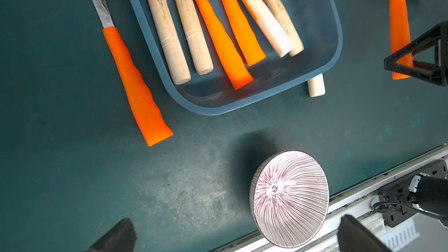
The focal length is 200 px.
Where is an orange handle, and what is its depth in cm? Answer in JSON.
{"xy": [153, 127], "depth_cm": 23.6}
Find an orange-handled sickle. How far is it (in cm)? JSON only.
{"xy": [253, 54], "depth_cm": 27.6}
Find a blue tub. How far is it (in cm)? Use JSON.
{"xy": [209, 96], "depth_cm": 27.1}
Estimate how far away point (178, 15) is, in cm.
26.6
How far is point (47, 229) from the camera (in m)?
0.215
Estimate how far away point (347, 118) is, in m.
0.351
